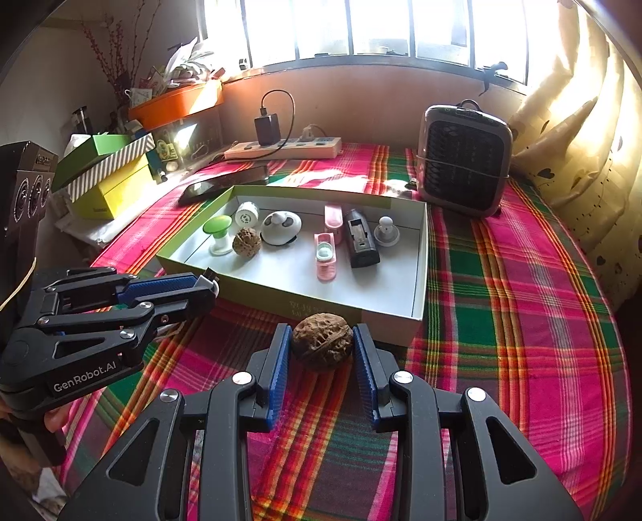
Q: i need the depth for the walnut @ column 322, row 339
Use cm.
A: The camera is 10.5 centimetres from the walnut @ column 322, row 339.
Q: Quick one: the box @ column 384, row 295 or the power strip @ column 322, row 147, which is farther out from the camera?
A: The power strip, I'd say.
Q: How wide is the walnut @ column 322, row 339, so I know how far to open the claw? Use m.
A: I'd put it at 0.028 metres.
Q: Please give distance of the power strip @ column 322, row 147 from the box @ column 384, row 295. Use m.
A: Roughly 0.346 metres.
